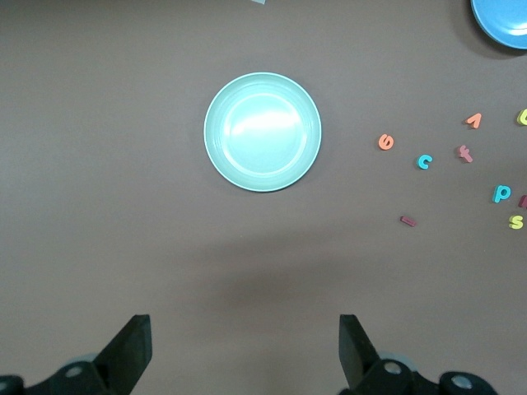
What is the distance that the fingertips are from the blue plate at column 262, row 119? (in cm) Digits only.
43.5
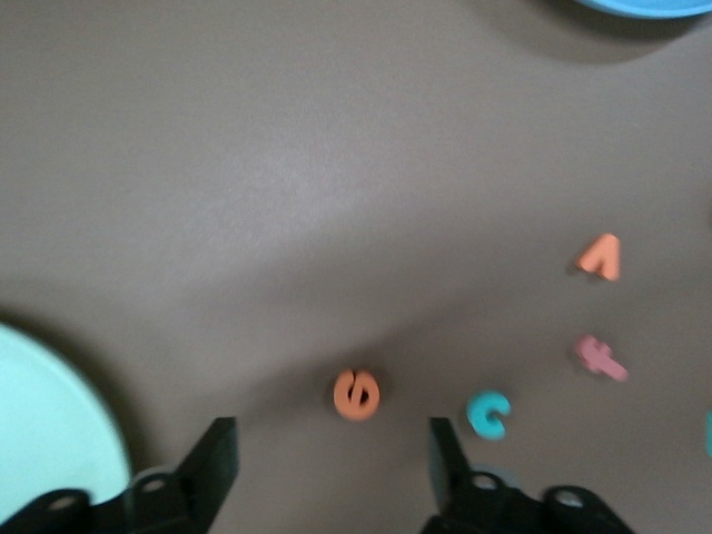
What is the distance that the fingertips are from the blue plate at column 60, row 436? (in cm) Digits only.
16.3
